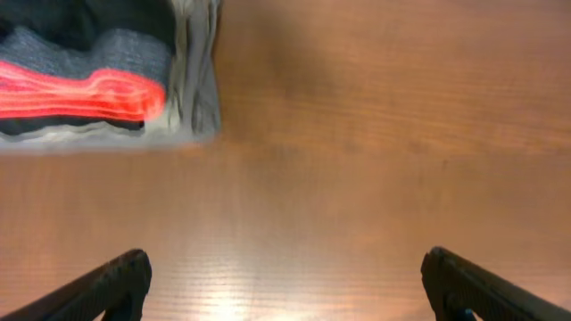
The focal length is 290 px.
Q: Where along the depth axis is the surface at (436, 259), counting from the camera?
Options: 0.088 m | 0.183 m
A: 0.088 m
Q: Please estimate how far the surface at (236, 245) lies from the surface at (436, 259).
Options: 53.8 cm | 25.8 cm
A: 25.8 cm
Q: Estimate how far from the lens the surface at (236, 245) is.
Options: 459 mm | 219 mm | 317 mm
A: 317 mm
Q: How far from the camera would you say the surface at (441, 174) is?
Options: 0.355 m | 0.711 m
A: 0.355 m
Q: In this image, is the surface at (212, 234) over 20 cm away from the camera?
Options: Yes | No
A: Yes
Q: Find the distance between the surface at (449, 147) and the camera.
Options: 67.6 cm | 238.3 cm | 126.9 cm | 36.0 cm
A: 36.0 cm
